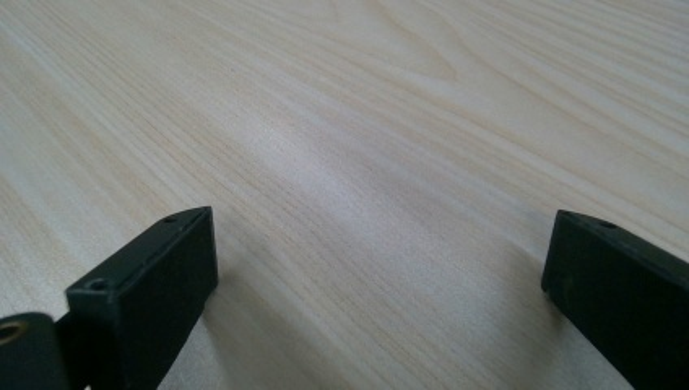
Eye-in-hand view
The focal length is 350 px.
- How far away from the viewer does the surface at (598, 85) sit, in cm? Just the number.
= 13.3
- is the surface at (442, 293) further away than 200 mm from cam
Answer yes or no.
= No.
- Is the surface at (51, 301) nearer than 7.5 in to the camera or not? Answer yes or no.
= Yes.
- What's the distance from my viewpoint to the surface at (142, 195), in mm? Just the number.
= 111
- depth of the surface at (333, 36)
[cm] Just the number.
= 14.5
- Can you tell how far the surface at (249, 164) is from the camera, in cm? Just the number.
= 11.6
